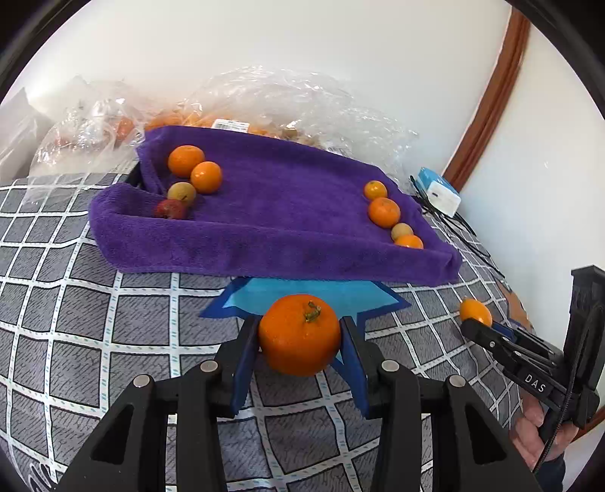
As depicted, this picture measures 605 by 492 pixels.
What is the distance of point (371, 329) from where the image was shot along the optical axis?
0.166m

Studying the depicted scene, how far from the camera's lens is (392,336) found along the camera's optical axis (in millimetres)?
167

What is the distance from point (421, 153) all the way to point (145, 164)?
2.107 ft

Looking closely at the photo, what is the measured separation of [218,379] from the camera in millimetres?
70

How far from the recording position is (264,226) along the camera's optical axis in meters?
0.197

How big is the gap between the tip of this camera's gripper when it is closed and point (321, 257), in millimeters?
54

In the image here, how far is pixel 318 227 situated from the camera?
0.224 metres

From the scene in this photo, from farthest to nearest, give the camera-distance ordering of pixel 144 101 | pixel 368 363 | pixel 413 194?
pixel 413 194 → pixel 144 101 → pixel 368 363

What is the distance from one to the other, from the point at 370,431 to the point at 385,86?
1.915 ft

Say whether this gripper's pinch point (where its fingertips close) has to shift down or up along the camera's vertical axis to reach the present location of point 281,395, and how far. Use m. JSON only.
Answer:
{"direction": "down", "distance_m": 0.037}

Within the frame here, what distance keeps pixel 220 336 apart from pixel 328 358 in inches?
2.47

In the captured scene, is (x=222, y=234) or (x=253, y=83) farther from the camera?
(x=253, y=83)

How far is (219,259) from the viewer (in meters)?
0.141

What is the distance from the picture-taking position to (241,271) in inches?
5.98

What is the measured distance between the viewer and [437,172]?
58.9 centimetres

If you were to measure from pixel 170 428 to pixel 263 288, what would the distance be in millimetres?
108

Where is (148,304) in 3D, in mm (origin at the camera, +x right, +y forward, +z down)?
(-93, 119, 25)

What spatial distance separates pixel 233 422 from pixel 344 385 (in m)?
0.070

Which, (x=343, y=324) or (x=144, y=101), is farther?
(x=144, y=101)

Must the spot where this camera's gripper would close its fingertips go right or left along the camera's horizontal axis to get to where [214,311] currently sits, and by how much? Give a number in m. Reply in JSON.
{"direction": "left", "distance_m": 0.051}

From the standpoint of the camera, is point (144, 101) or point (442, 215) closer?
point (144, 101)

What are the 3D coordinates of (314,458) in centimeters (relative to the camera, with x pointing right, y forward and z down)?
(0.8, 8.8, 10.0)

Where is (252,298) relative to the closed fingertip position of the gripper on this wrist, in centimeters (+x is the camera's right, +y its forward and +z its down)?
(-3.0, 1.9, -1.2)

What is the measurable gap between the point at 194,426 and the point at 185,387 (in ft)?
0.057

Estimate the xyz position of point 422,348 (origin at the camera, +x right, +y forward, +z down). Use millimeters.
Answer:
(104, 166, 72)

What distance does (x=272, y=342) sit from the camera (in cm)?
9.9

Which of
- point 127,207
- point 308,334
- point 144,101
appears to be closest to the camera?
point 308,334
